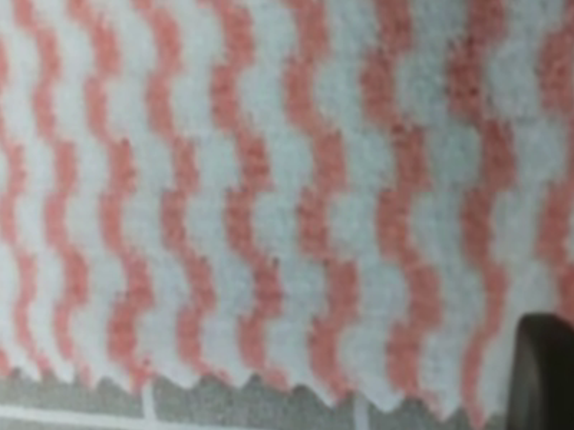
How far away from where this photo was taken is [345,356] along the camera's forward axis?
0.499 feet

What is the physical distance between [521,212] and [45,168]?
0.319 ft

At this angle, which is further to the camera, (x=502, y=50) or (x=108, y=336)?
(x=108, y=336)

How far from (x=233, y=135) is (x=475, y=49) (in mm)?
46

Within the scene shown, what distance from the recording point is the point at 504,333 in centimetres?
13.8

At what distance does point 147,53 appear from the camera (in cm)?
16.3

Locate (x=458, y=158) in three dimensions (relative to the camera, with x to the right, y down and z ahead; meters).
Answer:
(0.027, -0.009, 0.137)

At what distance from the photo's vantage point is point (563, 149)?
0.423 ft

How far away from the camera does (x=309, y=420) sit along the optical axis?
15.8cm

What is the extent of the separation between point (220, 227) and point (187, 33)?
3.6 centimetres

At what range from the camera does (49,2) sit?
0.565ft

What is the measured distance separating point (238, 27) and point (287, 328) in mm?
54

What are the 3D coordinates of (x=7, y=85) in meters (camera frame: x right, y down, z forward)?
(-0.057, -0.027, 0.181)

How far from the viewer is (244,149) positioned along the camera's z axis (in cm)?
15.6

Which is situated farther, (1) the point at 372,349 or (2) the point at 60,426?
(2) the point at 60,426

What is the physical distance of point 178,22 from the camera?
0.16m

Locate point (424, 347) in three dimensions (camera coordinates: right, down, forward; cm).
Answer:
(2.3, 2.2, 14.5)

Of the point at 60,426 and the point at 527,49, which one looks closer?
the point at 527,49

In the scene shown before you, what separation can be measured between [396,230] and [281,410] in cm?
4.2

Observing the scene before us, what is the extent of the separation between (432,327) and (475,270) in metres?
0.01

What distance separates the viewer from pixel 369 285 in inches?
5.82
